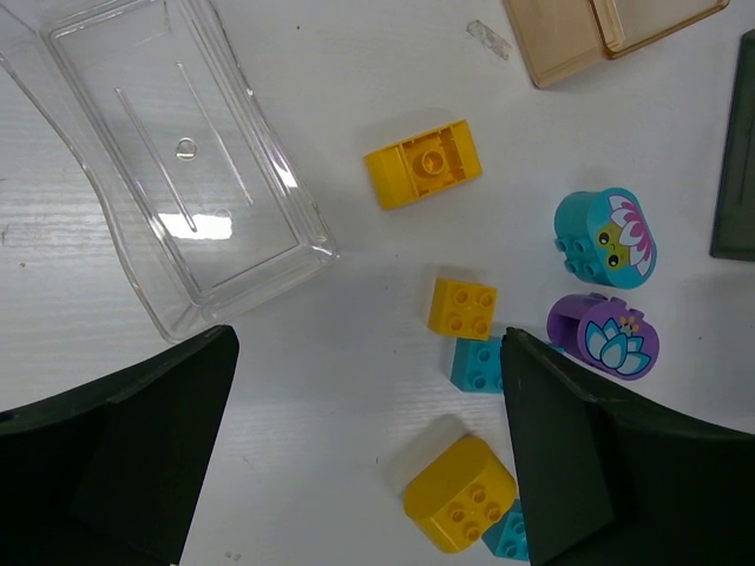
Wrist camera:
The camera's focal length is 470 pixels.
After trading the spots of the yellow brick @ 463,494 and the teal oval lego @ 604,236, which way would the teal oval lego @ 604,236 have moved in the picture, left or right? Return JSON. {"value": "left"}
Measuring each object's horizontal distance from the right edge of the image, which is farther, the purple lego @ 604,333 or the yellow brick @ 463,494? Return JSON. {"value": "the yellow brick"}
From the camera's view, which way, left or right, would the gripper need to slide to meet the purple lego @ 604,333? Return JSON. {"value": "right"}
